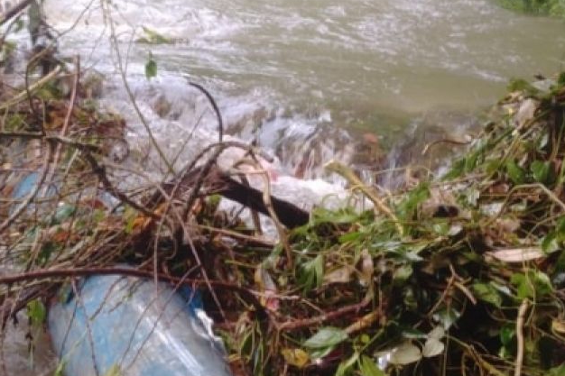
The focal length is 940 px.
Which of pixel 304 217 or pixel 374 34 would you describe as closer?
pixel 304 217

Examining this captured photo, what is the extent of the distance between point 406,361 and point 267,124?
303cm

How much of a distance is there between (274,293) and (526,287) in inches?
30.2

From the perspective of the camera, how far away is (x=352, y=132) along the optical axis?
536 cm

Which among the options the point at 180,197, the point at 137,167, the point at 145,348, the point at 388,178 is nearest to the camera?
the point at 145,348

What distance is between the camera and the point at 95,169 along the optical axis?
267 centimetres

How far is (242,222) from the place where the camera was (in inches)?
135

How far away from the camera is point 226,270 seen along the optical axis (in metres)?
3.20

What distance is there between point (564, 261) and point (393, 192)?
94 centimetres

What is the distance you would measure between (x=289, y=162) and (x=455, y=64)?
199 centimetres

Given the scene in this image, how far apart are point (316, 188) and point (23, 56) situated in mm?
2248

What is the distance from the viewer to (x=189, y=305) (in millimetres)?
2878

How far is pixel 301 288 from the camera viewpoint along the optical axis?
2988 mm

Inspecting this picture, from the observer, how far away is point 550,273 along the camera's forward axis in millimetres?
3021

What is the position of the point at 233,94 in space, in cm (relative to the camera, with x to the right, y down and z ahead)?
(-30, -58, 589)

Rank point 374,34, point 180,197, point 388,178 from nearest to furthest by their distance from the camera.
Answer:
point 180,197 < point 388,178 < point 374,34

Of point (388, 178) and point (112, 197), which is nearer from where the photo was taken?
point (112, 197)

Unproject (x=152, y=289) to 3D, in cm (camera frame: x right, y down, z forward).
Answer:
(-40, 31, 290)

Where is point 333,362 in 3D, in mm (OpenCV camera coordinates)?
(153, 524, 2802)

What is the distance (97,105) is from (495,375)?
273 centimetres

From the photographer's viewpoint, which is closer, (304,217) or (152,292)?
(152,292)

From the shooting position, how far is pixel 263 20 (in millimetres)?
7770

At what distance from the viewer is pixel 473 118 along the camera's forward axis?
549 cm
